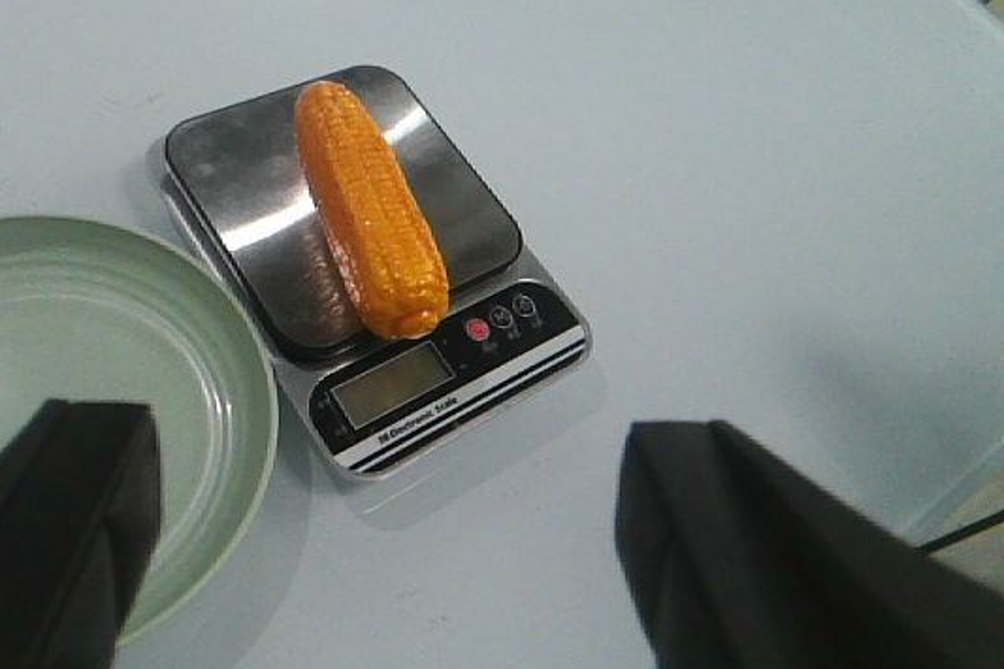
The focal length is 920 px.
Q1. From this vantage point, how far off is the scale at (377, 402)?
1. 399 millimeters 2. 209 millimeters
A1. 1

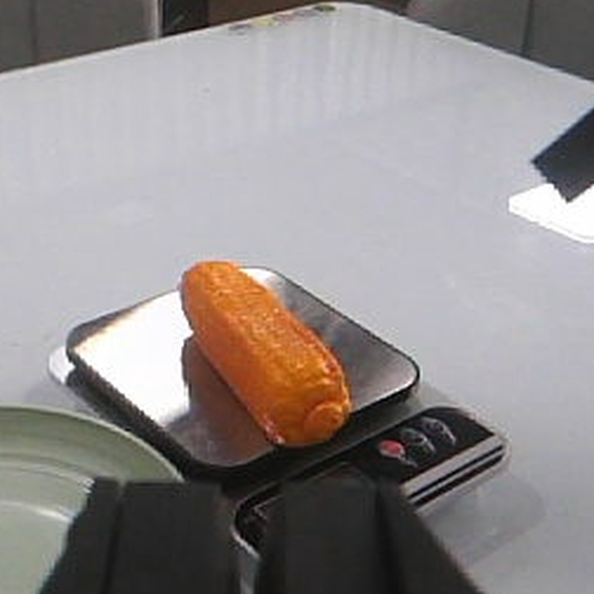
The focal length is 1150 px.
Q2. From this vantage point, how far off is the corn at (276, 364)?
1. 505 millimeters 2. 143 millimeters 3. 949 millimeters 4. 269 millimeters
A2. 1

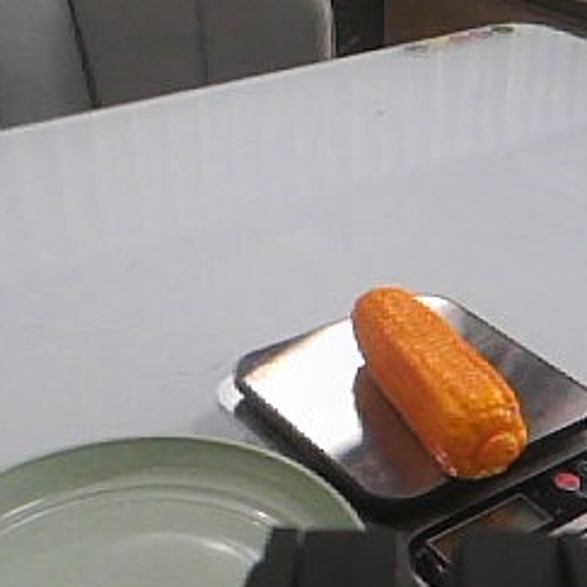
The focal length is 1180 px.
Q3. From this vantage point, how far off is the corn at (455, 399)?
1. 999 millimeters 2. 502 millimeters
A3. 2

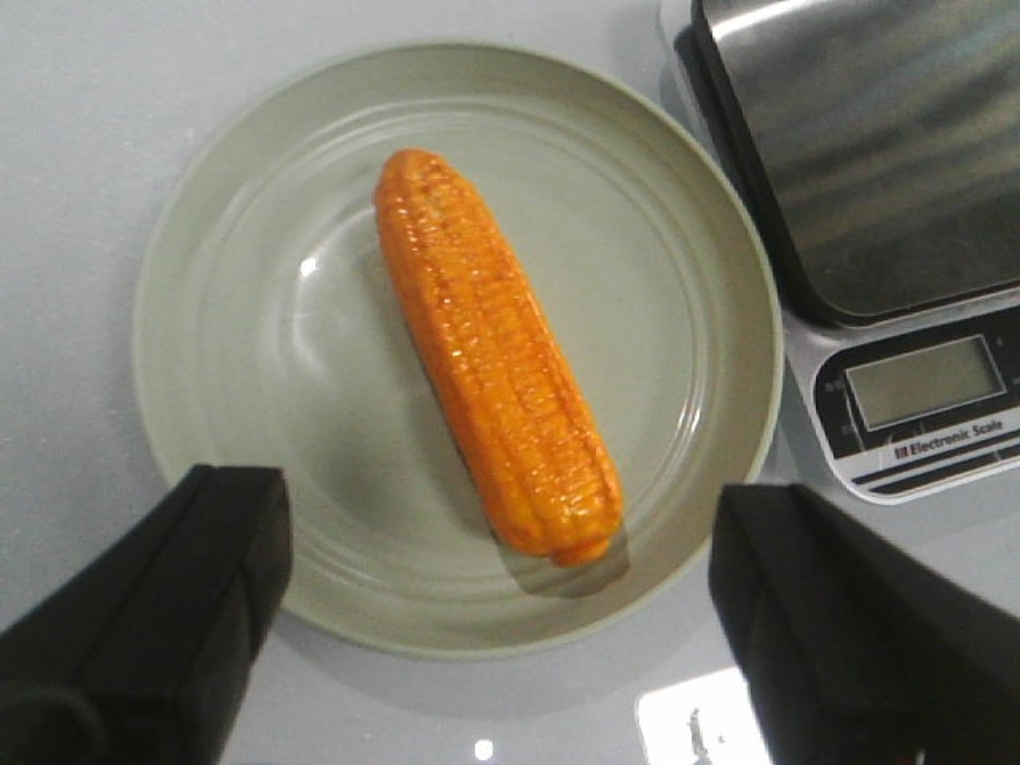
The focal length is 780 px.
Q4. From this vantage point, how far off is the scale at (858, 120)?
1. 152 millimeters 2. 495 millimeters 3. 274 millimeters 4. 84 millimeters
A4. 3

